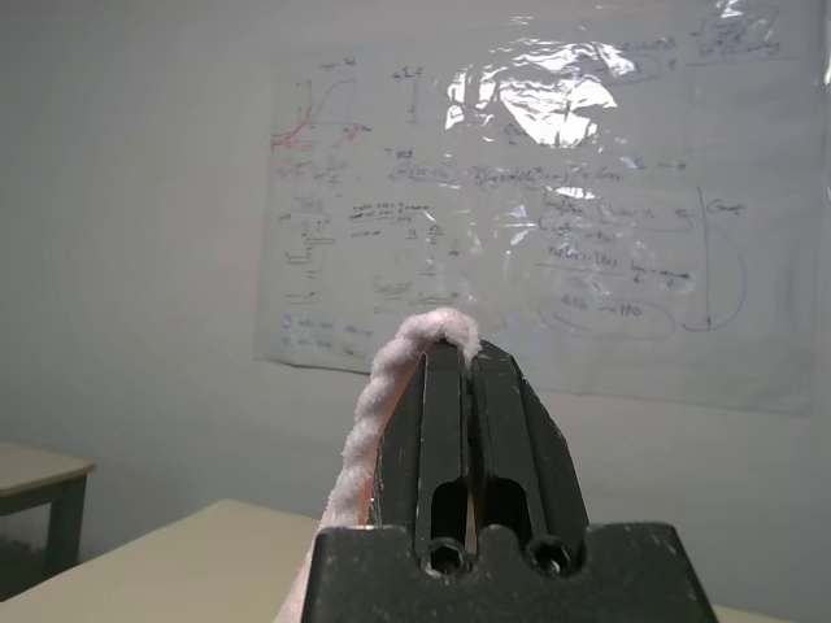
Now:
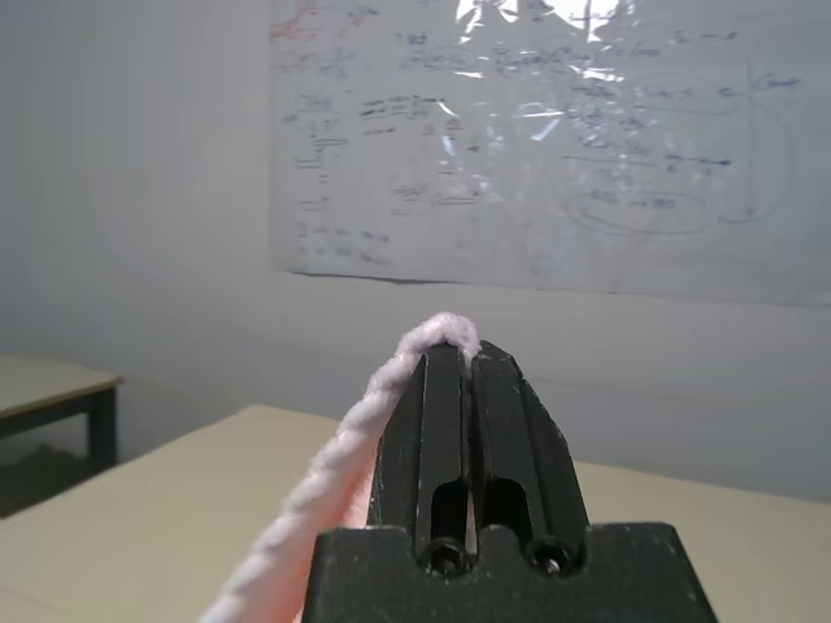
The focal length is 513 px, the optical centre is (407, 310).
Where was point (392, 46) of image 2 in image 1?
[381, 158]
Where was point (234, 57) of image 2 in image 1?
[235, 161]
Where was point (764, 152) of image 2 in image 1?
[719, 267]
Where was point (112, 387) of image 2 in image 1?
[83, 474]
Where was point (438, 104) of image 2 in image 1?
[422, 211]
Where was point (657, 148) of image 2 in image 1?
[623, 260]
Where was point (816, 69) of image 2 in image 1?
[757, 198]
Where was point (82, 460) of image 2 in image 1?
[40, 552]
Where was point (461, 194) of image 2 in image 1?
[440, 294]
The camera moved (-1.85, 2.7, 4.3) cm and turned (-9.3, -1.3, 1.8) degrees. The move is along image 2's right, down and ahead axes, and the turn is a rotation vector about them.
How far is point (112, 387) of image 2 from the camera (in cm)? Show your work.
In image 1: (83, 474)
Lens distortion: small
With the camera's turn undone = (83, 474) rotated by (9.3, 1.3, -1.8) degrees = (115, 394)
Disparity in y = 394 − 387 = 7 px, too small to triangulate
Estimated depth ≈ 120.9 cm
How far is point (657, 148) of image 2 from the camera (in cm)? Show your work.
In image 1: (623, 260)
Lens distortion: small
With the camera's turn undone = (623, 260) rotated by (9.3, 1.3, -1.8) degrees = (641, 166)
Disparity in y = 166 − 148 = 18 px
Pixels from centre = 166 − 310 = -144 px
Depth = (focal length × move down − pixels from centre × move ahead) ÷ disparity = (513 × 2.7 − (-144) × 4.3) ÷ 18 = (1385.1 − (-619.2)) ÷ 18 = 2004.3 ÷ 18 = 111.3 cm
